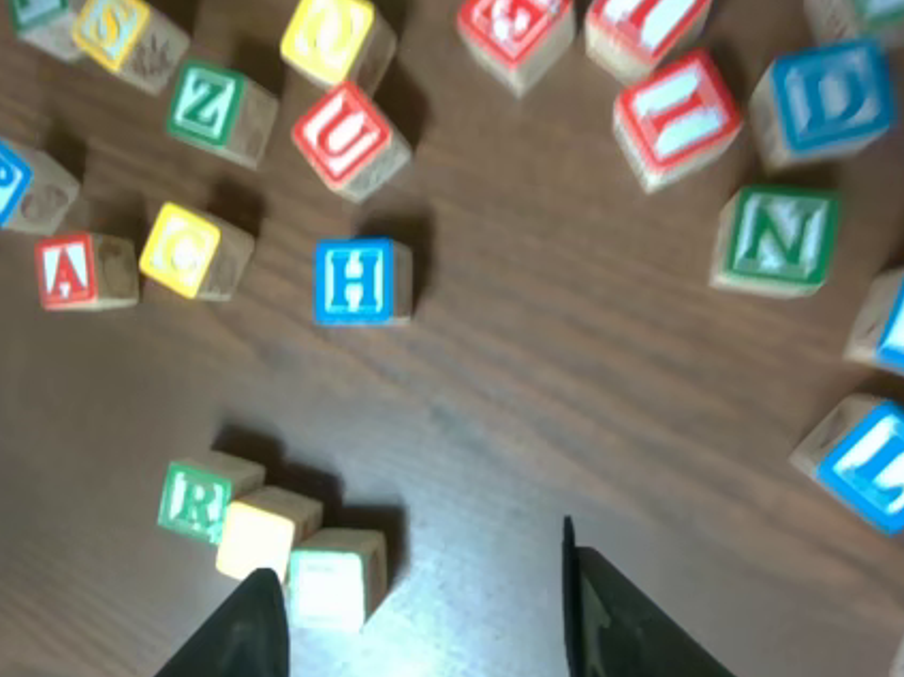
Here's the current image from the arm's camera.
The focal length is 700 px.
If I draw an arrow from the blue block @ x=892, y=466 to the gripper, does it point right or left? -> left
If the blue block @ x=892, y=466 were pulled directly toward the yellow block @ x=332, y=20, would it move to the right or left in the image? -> left
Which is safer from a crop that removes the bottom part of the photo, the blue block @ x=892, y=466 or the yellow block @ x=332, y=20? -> the yellow block
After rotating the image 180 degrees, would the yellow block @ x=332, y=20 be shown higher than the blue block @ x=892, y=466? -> no
